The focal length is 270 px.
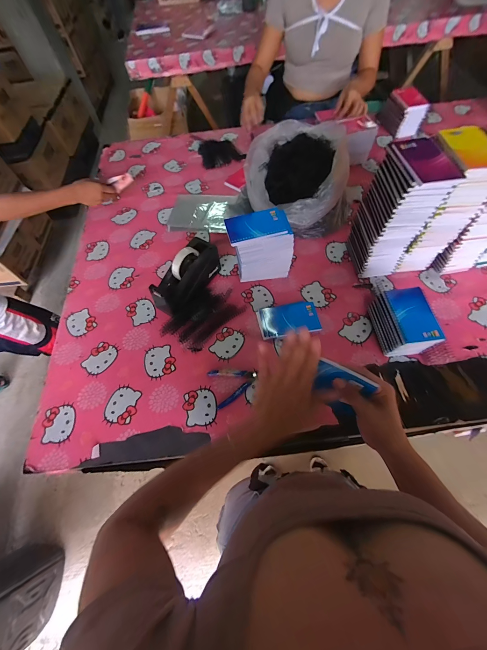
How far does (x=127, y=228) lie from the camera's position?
0.887 m

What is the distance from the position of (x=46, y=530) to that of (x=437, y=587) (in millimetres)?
1828

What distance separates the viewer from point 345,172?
77.6 centimetres

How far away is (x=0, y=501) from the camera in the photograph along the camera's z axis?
1302mm

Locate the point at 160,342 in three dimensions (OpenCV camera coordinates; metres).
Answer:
(-0.210, 0.044, 0.673)

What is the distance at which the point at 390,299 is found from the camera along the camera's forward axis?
611 millimetres

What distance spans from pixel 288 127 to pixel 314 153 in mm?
162

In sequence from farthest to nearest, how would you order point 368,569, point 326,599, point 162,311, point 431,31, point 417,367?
point 431,31 > point 162,311 > point 417,367 > point 368,569 > point 326,599

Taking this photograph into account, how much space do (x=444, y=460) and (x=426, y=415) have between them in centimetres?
107.6

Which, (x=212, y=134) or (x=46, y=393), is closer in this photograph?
(x=46, y=393)

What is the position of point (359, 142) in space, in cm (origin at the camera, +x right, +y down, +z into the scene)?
(41.5, -65.3, 95.2)

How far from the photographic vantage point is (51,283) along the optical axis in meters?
2.088

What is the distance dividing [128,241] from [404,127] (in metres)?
1.095

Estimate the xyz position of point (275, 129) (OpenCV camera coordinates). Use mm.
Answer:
(102, -612, 835)

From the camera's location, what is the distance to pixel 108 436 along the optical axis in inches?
22.53

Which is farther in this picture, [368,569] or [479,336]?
[479,336]

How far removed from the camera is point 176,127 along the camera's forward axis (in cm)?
210.6

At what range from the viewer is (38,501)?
4.482 feet

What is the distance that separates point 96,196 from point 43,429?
2.220 feet

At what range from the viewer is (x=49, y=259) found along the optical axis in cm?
208.5

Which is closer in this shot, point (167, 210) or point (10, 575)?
point (167, 210)

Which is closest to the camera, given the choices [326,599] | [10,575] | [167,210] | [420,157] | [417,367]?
[326,599]

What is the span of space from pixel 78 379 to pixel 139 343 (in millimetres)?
161
